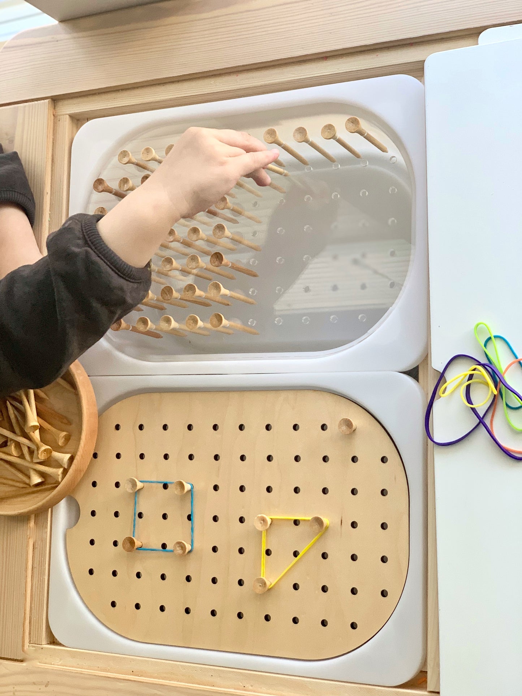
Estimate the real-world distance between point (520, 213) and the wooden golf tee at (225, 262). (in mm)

Around 313 millimetres.

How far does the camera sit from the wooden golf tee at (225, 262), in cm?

Around 108.0 centimetres.

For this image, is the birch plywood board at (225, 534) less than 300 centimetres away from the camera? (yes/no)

Yes.

